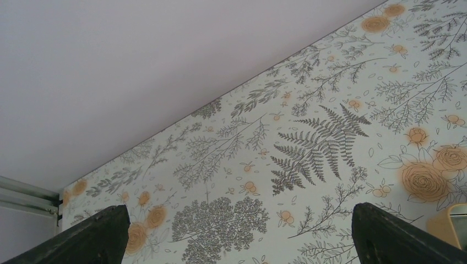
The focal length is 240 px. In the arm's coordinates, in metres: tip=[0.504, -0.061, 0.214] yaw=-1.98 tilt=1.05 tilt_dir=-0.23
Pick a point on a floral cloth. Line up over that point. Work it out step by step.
Floral cloth: pixel (335, 134)
Going straight down, the gripper lands at: (295, 261)
Offset right in the image ≈ 0.073 m
Offset up in the image ≈ 0.146 m
Image right, in the arm's axes = (cos(yaw), sin(yaw)) = (cos(-1.98), sin(-1.98)) = (-0.398, -0.917)
Image up, in the arm's axes = (-sin(yaw), cos(yaw)) = (0.917, -0.398)
Move = offset right × image right + offset up × image up = 0.073 × (-0.398, -0.917) + 0.146 × (0.917, -0.398) = (0.105, -0.125) m
Goal = tip + move = (0.504, -0.061) + (0.105, -0.125) = (0.609, -0.186) m
Length of the move = √(0.105² + (-0.125)²) = 0.163 m
Lined up already (within 0.02 m)? 0.163 ≥ 0.02, so no
